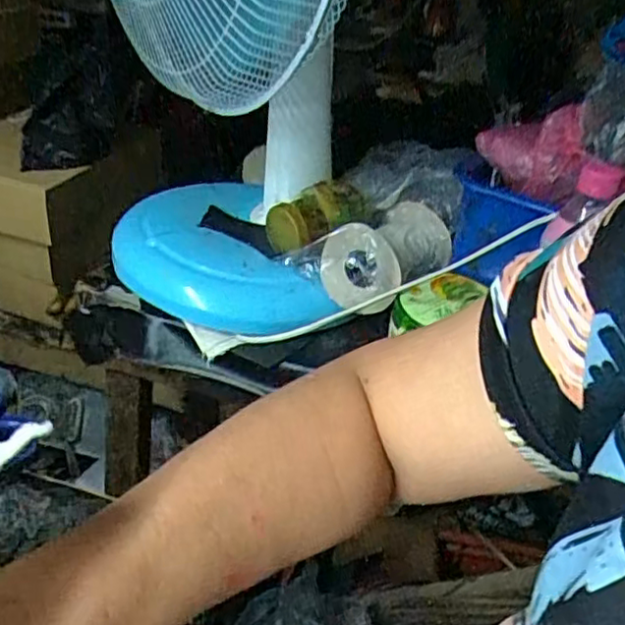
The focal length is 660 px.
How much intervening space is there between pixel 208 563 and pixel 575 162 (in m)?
0.493

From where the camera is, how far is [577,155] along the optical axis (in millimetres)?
597

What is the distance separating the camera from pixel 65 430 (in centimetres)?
99.8

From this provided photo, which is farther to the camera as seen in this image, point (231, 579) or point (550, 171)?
point (550, 171)

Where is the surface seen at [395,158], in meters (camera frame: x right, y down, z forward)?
(0.099, -0.183, 0.787)

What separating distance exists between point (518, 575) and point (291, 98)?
23.67 inches

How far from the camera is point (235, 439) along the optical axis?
1.033ft

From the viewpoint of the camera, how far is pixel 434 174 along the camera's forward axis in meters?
0.695

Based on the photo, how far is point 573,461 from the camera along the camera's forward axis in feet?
0.888

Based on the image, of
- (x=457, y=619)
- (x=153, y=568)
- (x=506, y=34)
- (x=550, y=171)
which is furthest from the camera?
(x=506, y=34)

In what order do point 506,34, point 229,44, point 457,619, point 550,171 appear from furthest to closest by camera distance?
point 506,34 → point 457,619 → point 550,171 → point 229,44

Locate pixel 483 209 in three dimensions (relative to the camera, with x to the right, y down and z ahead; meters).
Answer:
(0.160, -0.096, 0.617)

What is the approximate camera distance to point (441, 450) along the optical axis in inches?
12.26

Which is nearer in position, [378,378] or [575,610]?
[575,610]

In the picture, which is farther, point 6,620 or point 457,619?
point 457,619

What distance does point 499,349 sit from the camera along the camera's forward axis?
280mm

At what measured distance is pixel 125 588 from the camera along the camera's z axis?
24.9 centimetres

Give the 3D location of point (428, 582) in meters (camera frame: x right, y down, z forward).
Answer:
(0.152, 0.351, 0.860)

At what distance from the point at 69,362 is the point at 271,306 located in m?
0.463

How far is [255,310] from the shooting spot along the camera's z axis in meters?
0.623

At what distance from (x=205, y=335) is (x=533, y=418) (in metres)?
0.405

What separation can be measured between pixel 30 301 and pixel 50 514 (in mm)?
656

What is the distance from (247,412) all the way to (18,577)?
12.5 centimetres
